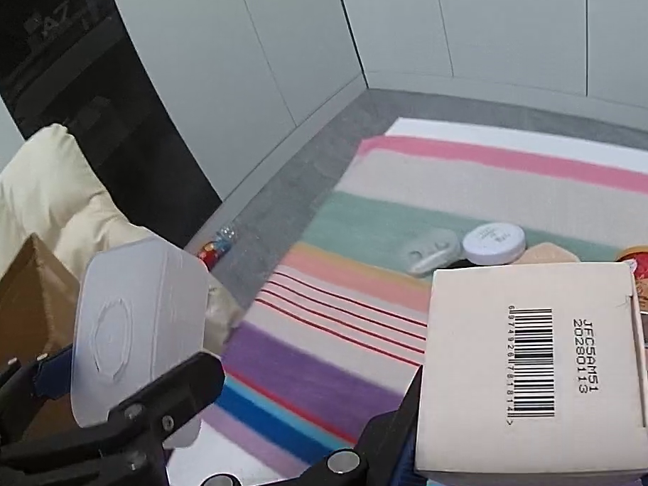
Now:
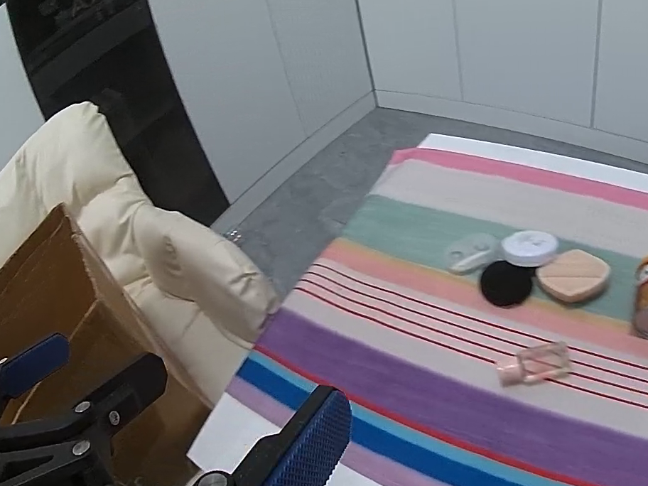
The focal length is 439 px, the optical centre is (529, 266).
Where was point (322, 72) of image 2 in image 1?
[307, 59]
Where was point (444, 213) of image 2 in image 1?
[406, 207]
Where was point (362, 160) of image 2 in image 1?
[353, 144]
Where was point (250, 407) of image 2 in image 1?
[215, 427]
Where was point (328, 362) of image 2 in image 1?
[285, 379]
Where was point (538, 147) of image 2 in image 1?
[533, 119]
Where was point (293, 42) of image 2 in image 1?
[273, 32]
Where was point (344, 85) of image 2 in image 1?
[331, 70]
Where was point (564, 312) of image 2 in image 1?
hidden
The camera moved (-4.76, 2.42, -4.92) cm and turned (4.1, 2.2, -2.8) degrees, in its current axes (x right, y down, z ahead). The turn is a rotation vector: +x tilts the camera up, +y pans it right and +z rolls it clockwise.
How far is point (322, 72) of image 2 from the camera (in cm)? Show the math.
Same point in image 1: (307, 59)
Lens distortion: too large to triangulate
Estimated depth ≈ 129.0 cm
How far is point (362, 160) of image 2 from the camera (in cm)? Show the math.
Same point in image 1: (353, 144)
Lens distortion: too large to triangulate
Estimated depth ≈ 137.0 cm
